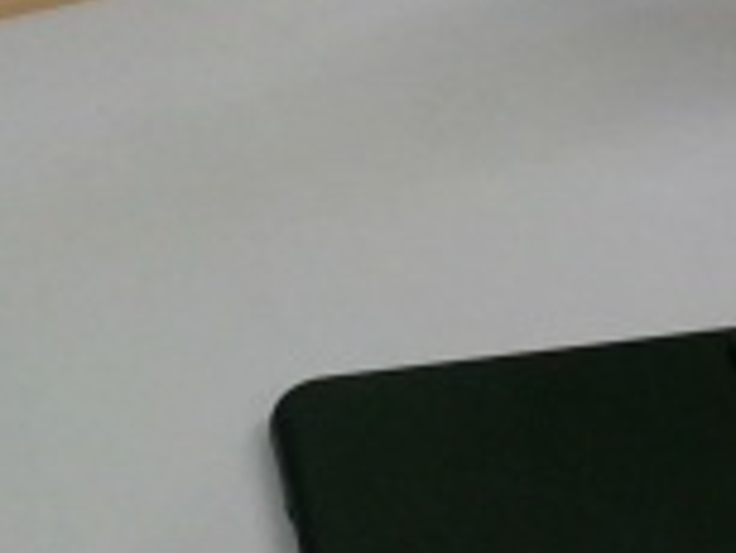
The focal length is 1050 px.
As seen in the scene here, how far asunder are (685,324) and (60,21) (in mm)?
262

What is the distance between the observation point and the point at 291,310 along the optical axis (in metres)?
0.260

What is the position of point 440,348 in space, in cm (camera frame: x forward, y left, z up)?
(24.9, -1.7, -1.7)

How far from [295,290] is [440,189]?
62 millimetres

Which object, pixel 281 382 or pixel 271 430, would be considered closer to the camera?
pixel 271 430

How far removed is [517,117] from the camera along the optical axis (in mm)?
341

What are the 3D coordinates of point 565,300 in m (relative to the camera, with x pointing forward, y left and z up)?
(0.265, -0.049, -0.007)

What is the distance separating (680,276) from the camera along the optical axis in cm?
27.4

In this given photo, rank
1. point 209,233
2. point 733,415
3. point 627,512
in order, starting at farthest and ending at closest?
1. point 209,233
2. point 733,415
3. point 627,512

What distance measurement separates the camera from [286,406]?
217 mm

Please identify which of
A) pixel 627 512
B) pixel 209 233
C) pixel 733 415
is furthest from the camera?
pixel 209 233

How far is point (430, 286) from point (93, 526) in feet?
0.353

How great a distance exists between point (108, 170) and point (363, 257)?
0.087 meters

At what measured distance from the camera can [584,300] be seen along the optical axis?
0.265 m

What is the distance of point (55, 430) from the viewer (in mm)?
223

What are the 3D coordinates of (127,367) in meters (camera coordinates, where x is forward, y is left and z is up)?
(0.240, 0.056, -0.021)

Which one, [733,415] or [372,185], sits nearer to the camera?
[733,415]

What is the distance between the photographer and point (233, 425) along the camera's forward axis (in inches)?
8.89

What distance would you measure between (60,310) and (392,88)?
14.7 cm

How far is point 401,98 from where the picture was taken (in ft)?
1.148

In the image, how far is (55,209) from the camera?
294 millimetres

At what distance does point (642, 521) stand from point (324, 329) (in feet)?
0.299
